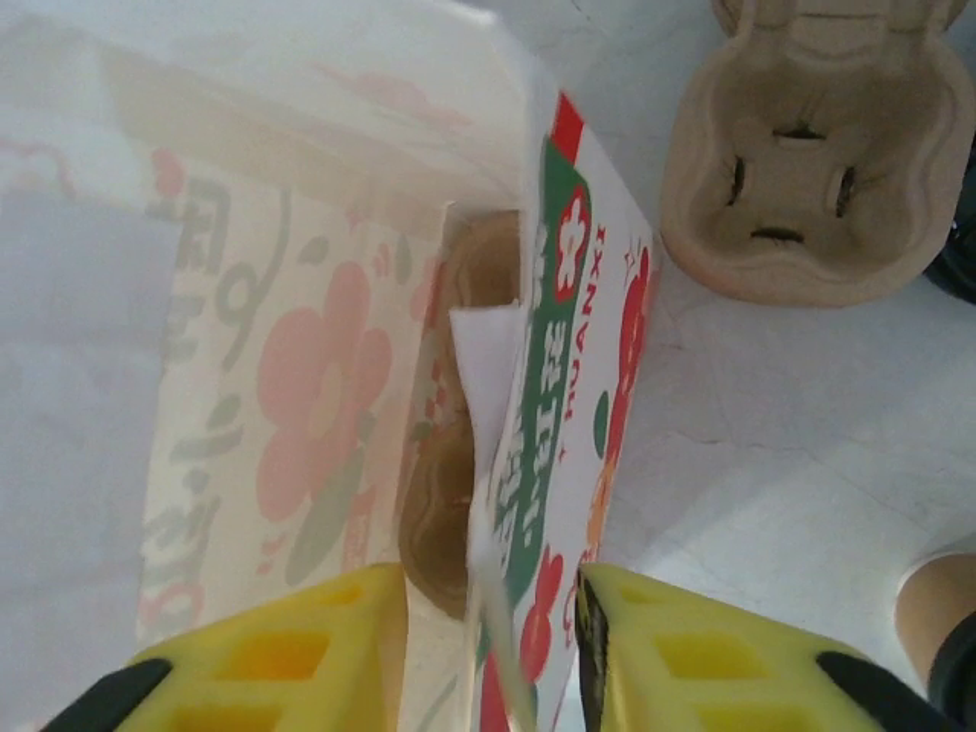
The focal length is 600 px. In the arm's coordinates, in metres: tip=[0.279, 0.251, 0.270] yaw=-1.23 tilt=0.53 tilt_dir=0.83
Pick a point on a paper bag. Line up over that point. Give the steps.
Paper bag: at (316, 141)
Going straight down, the gripper lands at: (498, 582)
Offset right in the image ≈ -0.078 m
Offset up in the image ≈ 0.109 m
Image right, in the arm's axes = (cos(yaw), sin(yaw)) = (cos(-1.23), sin(-1.23)) = (0.334, -0.942)
Image up, in the arm's axes = (-sin(yaw), cos(yaw)) = (0.942, 0.334)
Move = offset right · image right + offset up · image up = -0.078 · (0.334, -0.942) + 0.109 · (0.942, 0.334) = (0.077, 0.110) m
Target = tip + move = (0.279, 0.251) + (0.077, 0.110) = (0.356, 0.361) m
Distance to move = √(0.077² + 0.110²) = 0.134 m
Lined up before moving (within 0.02 m)? 0.134 ≥ 0.02, so no
